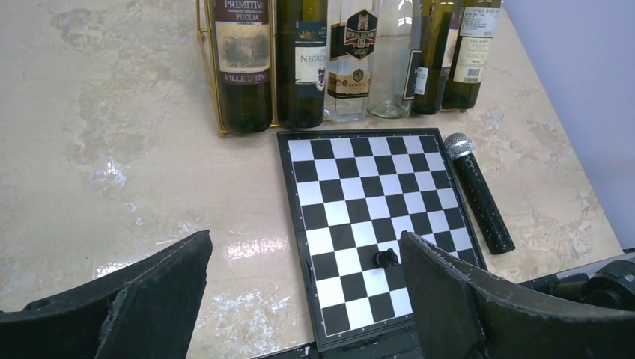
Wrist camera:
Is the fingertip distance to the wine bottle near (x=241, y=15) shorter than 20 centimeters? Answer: nope
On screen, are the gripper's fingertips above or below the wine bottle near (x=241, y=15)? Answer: below
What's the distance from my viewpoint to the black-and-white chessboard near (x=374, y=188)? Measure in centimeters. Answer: 51.8 centimeters
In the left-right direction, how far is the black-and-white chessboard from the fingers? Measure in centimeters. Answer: right 9.1 centimeters
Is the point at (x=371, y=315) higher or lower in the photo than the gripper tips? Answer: lower
